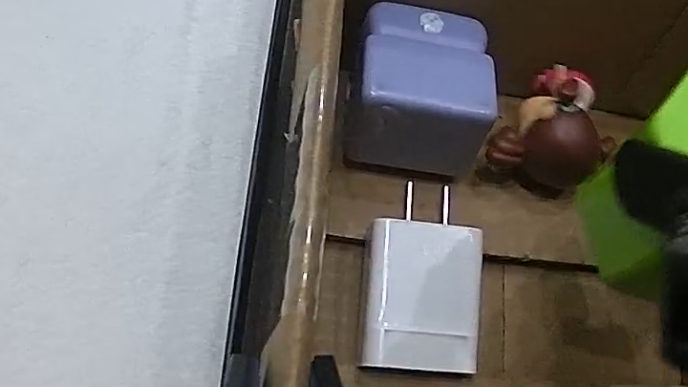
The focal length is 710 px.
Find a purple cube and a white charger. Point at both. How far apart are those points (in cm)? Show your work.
Purple cube: pixel (422, 99), depth ≈ 20.2 cm
White charger: pixel (422, 296), depth ≈ 20.1 cm
Gap across the image ≈ 5.7 cm
Depth gap = 20.2 − 20.1 = 0.1 cm
Straight-line distance = √(gap across the image² + depth gap²) = √(5.7² + 0.1²) = 5.7 cm
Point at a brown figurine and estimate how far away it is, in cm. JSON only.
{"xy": [555, 142], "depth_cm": 21.7}
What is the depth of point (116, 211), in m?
0.229
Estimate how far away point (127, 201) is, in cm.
23.0
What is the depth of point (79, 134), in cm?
24.0
